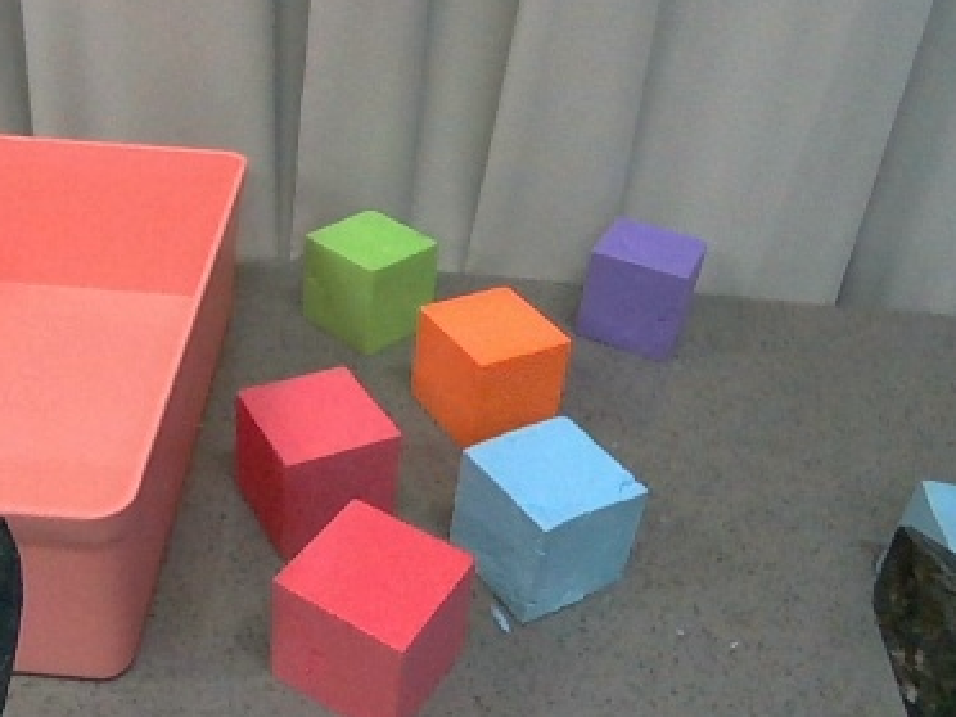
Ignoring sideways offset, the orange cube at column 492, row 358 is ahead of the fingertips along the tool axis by 0.387 meters.
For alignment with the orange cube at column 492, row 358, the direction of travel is right.
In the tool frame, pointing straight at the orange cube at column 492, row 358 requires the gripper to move down.
